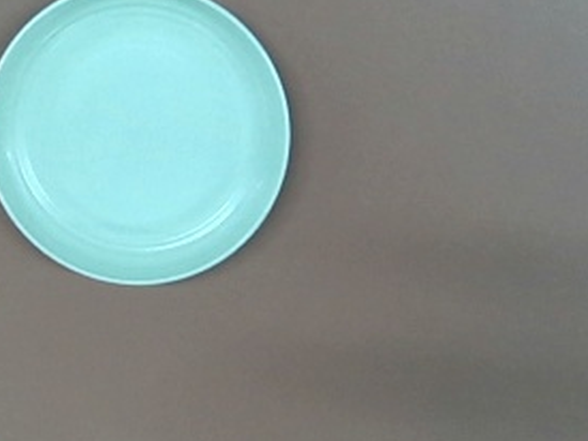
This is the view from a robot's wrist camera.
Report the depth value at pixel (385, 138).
57.5 cm

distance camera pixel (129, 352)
59.5 cm

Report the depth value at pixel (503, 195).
59.4 cm

